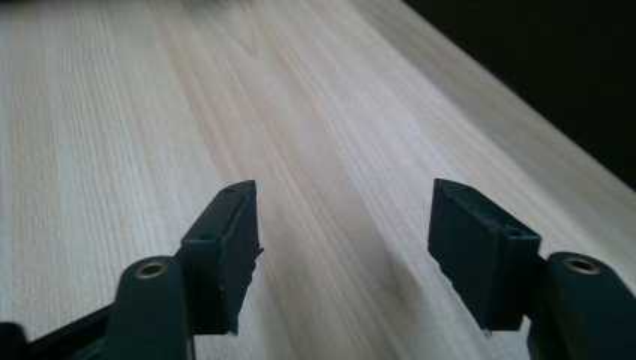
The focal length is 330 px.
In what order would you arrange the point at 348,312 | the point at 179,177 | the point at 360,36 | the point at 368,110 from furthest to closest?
1. the point at 360,36
2. the point at 368,110
3. the point at 179,177
4. the point at 348,312

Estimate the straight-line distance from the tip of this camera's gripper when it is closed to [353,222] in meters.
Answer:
0.018

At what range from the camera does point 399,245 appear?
0.399 feet

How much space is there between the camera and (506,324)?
0.071m

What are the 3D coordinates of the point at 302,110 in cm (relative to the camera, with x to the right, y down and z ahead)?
(-0.7, -3.3, 15.7)

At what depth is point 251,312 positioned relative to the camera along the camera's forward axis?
0.357 feet

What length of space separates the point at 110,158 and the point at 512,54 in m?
0.195

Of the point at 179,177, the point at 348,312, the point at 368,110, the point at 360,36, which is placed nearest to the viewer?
the point at 348,312

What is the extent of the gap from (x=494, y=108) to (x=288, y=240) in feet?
0.389

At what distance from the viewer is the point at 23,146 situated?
0.478ft

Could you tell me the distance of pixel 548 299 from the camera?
62 millimetres

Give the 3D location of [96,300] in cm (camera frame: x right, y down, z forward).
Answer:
(-7.5, 4.1, 11.0)

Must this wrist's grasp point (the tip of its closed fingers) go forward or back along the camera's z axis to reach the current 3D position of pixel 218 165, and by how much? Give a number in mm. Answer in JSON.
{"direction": "forward", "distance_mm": 28}

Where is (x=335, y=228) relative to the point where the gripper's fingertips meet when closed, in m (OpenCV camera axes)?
(-0.002, 0.012, 0.013)

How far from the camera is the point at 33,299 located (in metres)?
0.111

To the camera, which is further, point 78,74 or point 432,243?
point 78,74

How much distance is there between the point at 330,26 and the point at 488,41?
0.087 metres

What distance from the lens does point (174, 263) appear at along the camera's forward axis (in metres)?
0.064

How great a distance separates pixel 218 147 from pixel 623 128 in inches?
6.67

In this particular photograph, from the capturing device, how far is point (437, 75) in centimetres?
17.1

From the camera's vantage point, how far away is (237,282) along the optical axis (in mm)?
75

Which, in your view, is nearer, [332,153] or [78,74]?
[332,153]

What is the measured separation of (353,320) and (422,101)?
0.355 ft

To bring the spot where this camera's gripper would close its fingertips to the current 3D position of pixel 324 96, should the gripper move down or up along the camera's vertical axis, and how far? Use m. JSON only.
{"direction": "up", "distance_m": 0.048}

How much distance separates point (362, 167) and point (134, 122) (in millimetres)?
109

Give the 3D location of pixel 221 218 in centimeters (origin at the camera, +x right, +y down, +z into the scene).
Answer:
(-2.2, 0.9, 7.6)

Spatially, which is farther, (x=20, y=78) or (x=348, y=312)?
(x=20, y=78)
